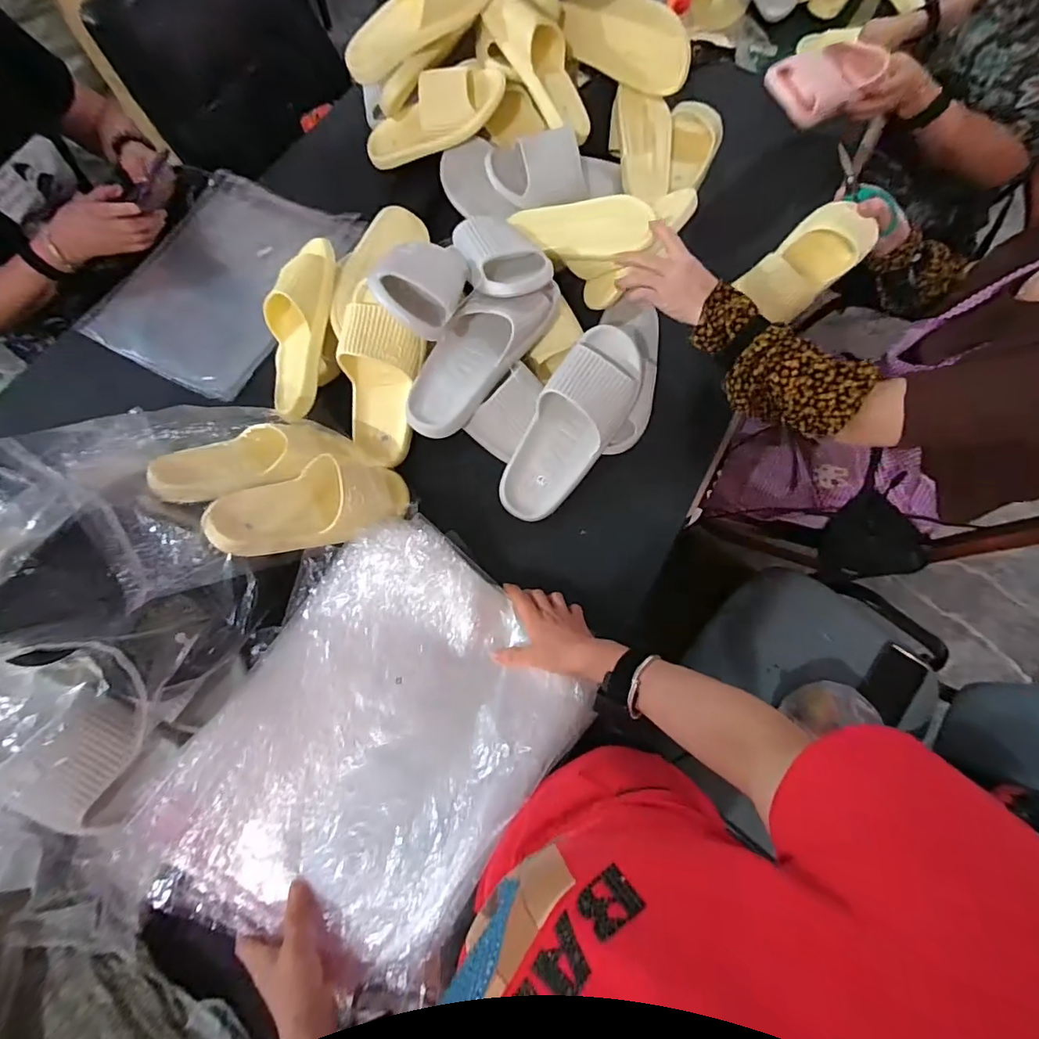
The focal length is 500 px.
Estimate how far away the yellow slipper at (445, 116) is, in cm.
80.5
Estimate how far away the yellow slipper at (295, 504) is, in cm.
60.2
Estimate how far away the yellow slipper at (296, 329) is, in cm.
69.0
